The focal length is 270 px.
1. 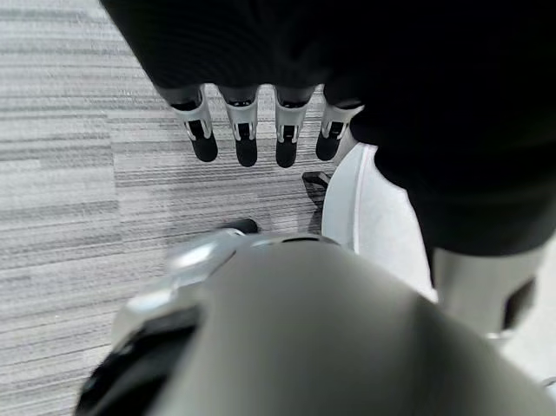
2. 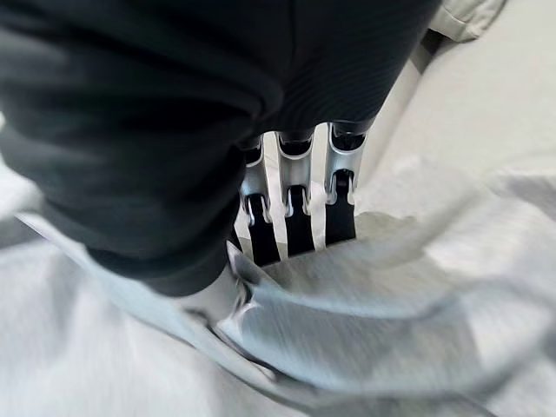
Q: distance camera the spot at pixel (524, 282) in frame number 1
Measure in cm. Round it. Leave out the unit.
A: 8
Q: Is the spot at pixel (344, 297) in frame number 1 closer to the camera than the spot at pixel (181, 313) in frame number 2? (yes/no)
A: No.
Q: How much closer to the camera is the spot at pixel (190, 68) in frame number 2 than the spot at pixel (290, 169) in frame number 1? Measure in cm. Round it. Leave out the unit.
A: 67
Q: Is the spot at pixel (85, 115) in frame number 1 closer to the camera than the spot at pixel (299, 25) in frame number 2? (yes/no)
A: No.
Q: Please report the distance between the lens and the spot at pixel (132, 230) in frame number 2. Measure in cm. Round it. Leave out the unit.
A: 6
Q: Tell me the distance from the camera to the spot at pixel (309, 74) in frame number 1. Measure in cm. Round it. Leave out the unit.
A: 7
